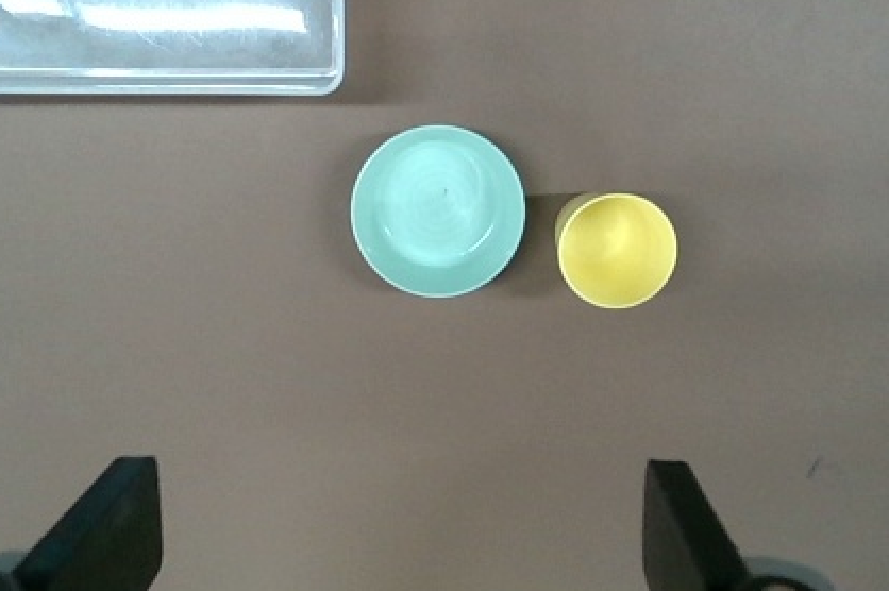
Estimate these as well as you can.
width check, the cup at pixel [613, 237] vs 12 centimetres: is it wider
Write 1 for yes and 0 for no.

0

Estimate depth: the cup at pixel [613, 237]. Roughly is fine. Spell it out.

Fifty-eight centimetres

